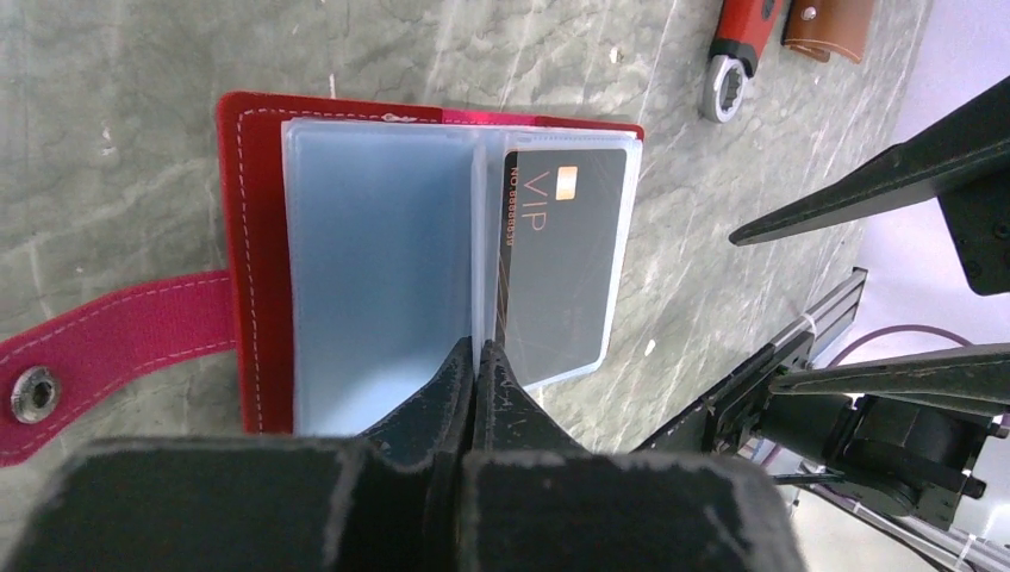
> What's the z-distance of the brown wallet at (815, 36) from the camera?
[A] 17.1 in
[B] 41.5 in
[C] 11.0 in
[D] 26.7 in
[C] 11.0 in
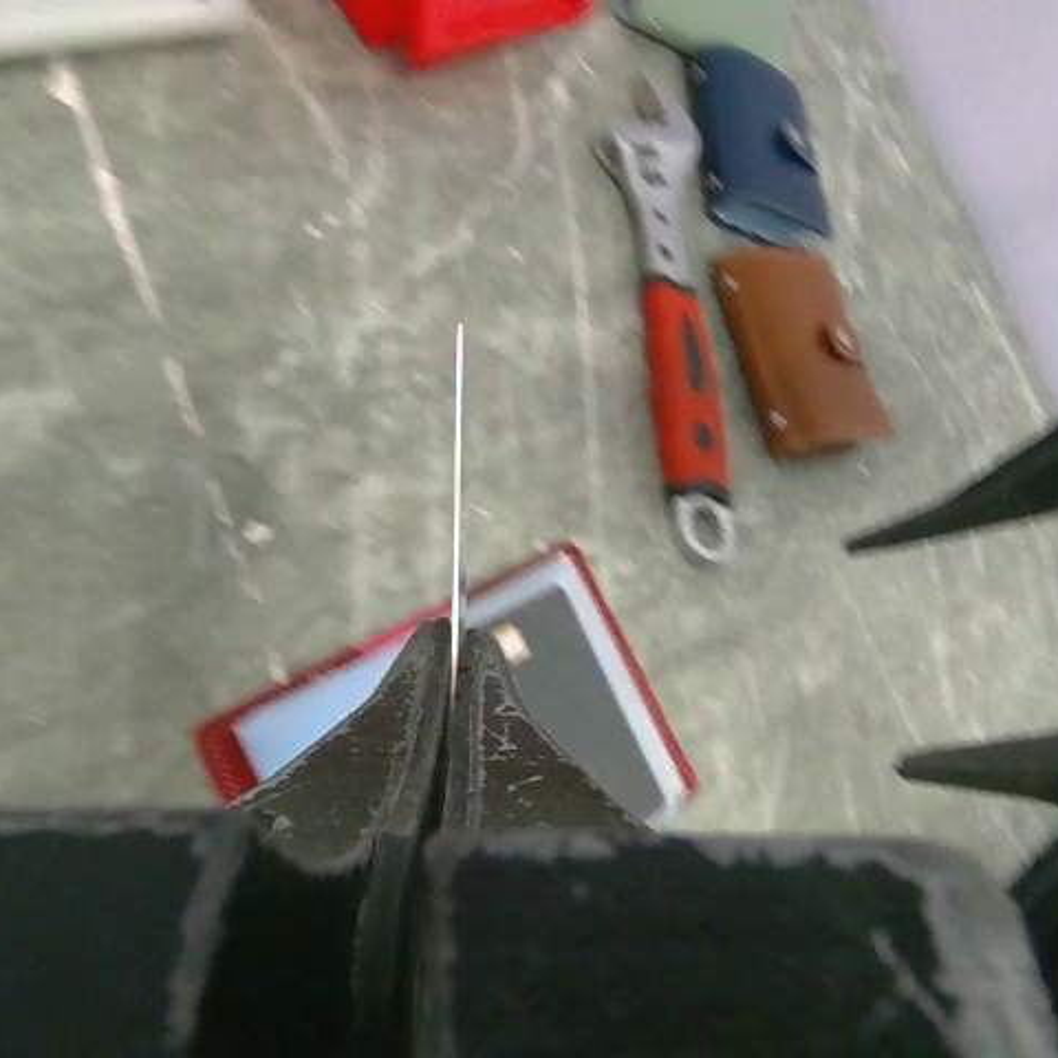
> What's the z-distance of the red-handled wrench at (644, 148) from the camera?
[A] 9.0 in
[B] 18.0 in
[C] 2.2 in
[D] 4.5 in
[B] 18.0 in
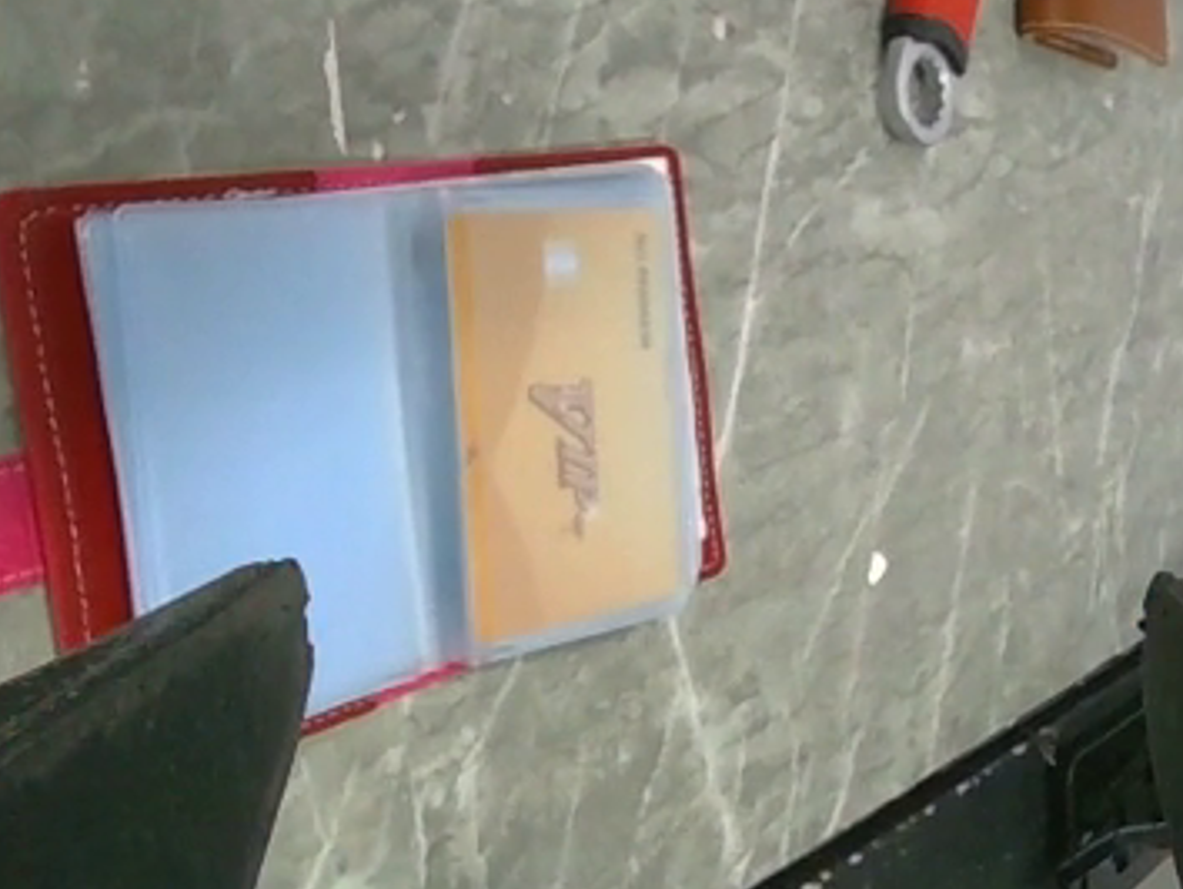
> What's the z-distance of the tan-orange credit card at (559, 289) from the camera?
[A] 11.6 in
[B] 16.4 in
[A] 11.6 in
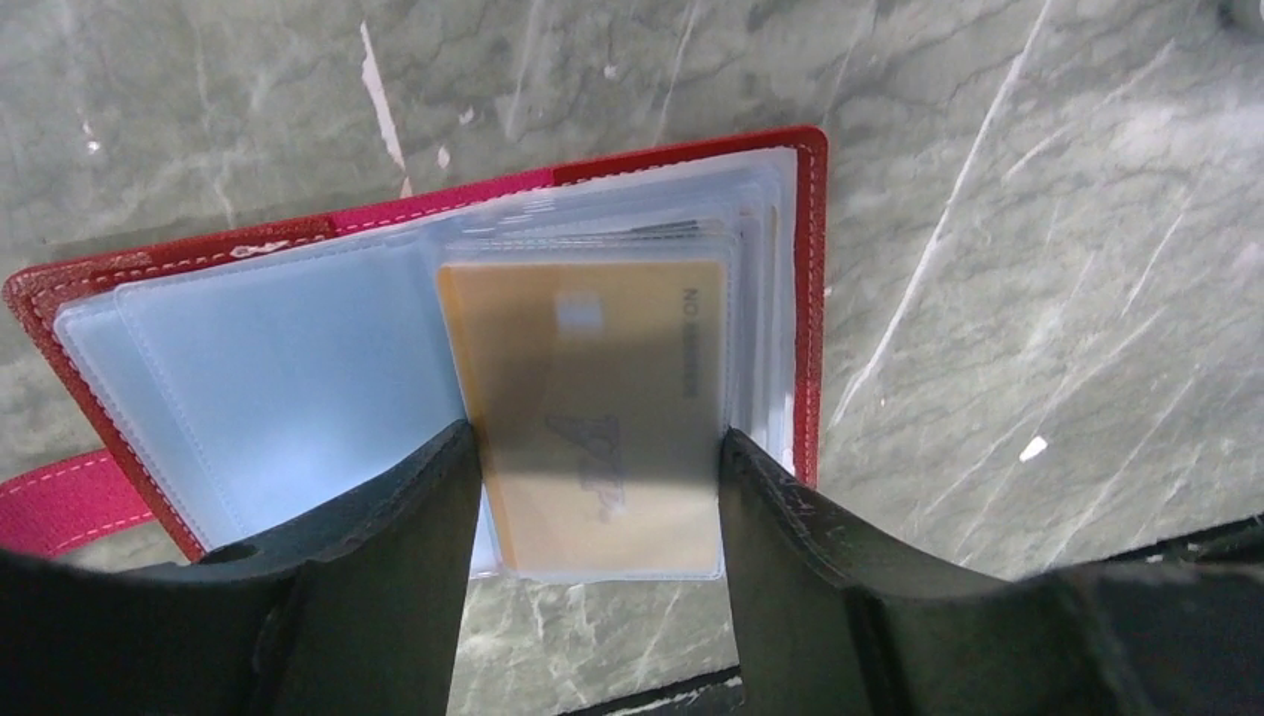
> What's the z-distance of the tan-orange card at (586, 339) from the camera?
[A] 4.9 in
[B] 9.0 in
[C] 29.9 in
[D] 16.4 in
[A] 4.9 in
